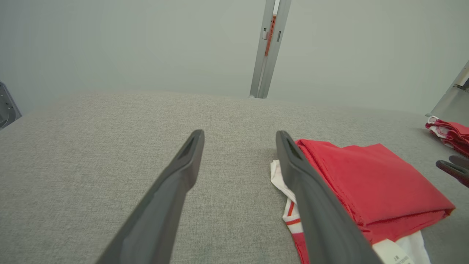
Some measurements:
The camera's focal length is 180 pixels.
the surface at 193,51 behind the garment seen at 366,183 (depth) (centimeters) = 47.4
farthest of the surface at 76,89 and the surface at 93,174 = surface at 76,89
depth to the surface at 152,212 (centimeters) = 6.1
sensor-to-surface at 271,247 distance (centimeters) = 17.0
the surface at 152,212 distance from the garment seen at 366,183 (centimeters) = 21.7
